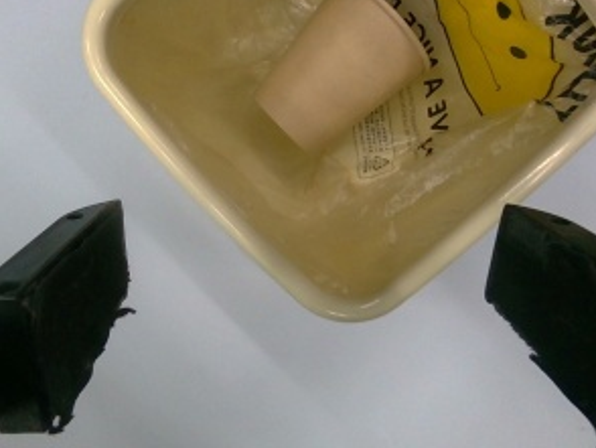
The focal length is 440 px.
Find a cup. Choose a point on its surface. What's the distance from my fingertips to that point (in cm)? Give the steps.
Where the fingertips would meet: at (297, 230), depth ≈ 11.2 cm
Cup: at (353, 57), depth ≈ 22.8 cm
Ahead = object depth - fingertip depth = 22.8 - 11.2 = 11.6 cm
Right of the fingertips ≈ 3.8 cm
Down from the fingertips ≈ -8.2 cm
Total distance = √(ahead² + right² + down²) = √(11.6² + 3.8² + (-8.2)²) = 14.7 cm
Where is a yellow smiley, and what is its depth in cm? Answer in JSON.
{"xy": [509, 67], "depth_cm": 21.2}
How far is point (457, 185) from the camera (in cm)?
18.6
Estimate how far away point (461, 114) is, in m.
0.253
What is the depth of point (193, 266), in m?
0.306
